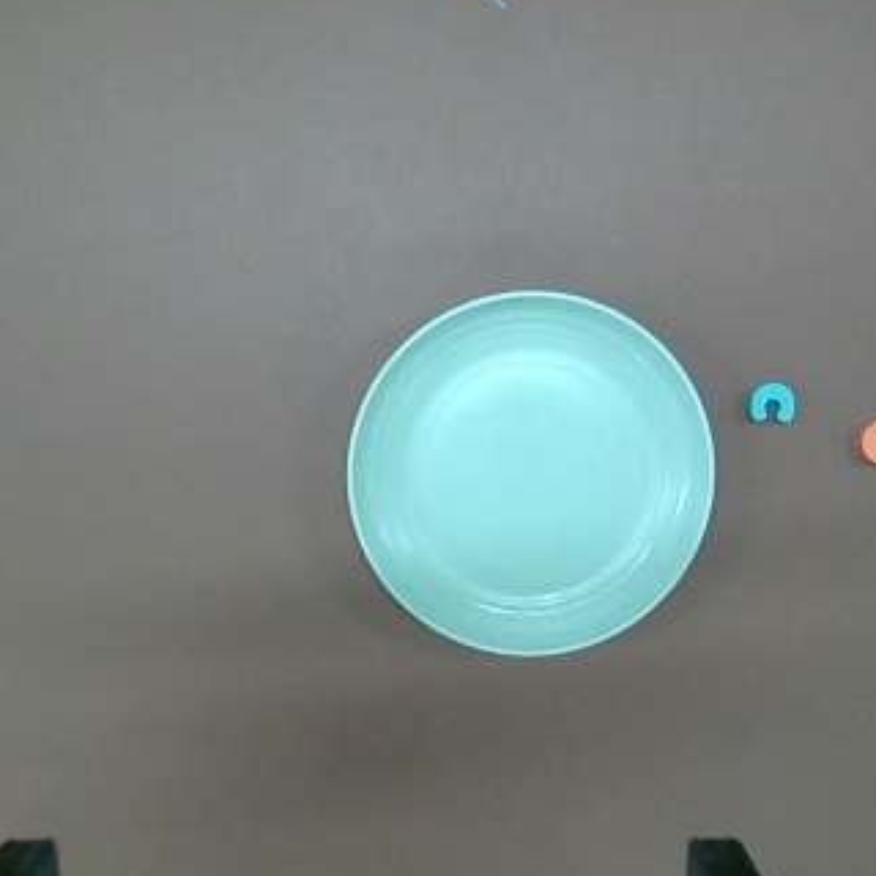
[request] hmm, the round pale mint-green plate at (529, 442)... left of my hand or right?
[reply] Right
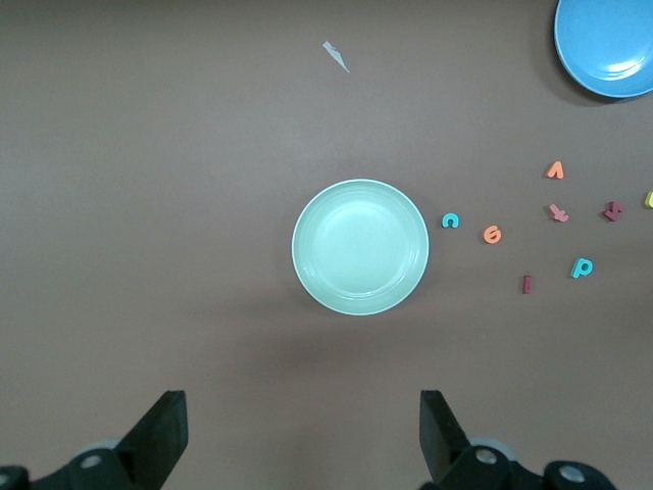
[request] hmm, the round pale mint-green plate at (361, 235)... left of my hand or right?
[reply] Right
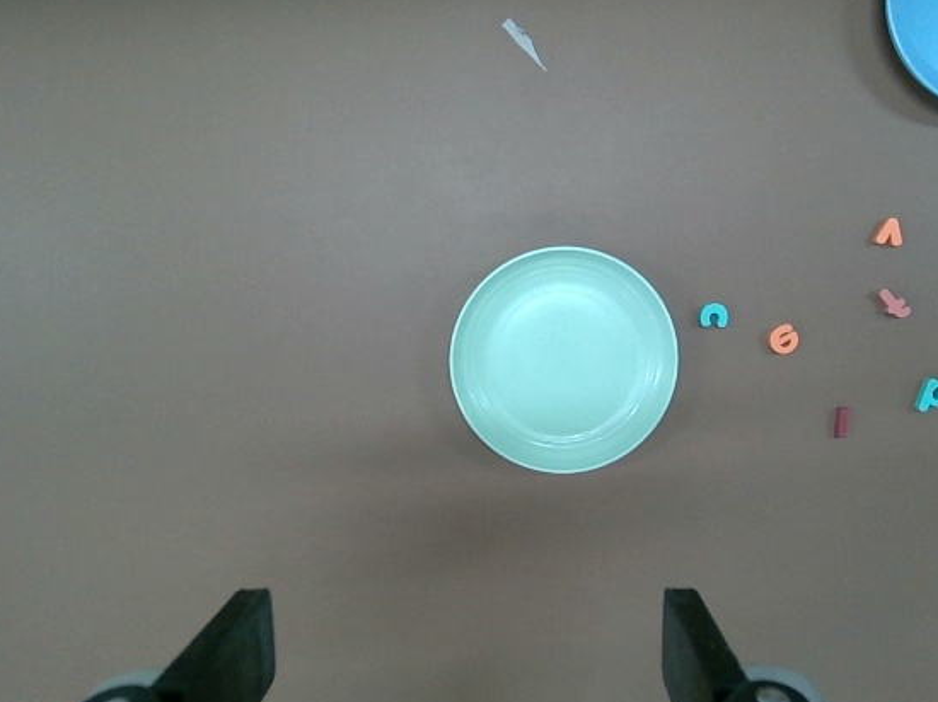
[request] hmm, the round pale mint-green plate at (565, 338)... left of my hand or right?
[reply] Right
